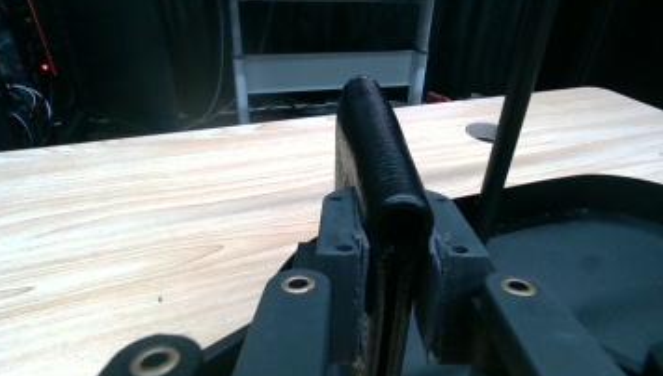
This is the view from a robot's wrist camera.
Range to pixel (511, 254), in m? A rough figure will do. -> About 0.24 m from the camera.
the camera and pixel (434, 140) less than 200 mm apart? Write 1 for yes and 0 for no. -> 0
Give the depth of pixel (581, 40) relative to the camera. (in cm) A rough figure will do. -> That's 126 cm.
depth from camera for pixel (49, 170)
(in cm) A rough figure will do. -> 32 cm, roughly.
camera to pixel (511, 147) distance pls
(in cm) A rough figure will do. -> About 21 cm.
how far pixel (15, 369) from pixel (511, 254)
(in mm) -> Around 259 mm.
